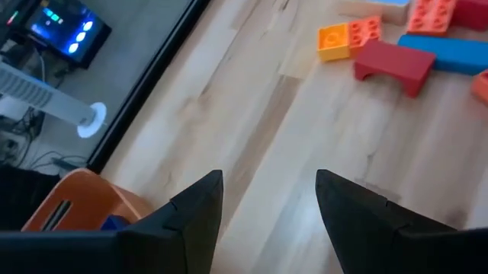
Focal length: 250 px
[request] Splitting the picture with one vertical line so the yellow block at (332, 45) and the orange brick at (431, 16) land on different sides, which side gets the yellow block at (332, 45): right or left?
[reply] left
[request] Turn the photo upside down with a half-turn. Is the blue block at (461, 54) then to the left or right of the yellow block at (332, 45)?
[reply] left
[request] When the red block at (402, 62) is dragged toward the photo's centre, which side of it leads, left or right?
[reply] left
